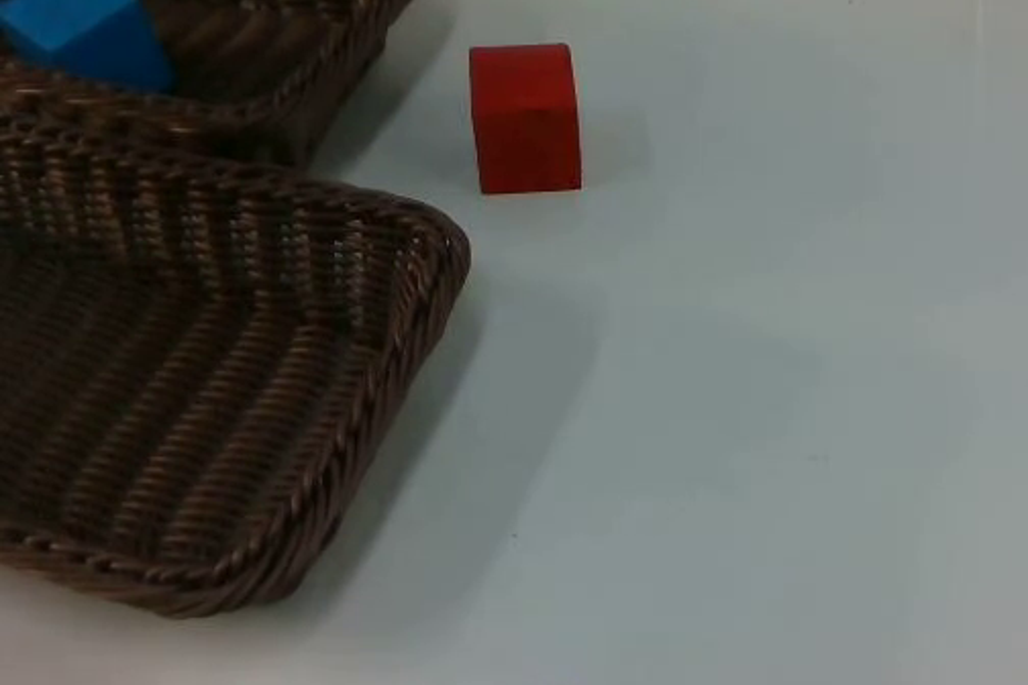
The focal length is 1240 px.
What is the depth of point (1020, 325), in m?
0.540
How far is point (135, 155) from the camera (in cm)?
51.5
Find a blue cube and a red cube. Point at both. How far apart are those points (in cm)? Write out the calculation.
Blue cube: pixel (82, 25), depth ≈ 56.8 cm
Red cube: pixel (527, 117), depth ≈ 56.4 cm
Offset in the image plane ≈ 20.5 cm
Depth offset = 56.8 − 56.4 = 0.4 cm
Distance = √(offset in the image plane² + depth offset²) = √(20.5² + 0.4²) = 20.5 cm
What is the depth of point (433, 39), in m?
0.684
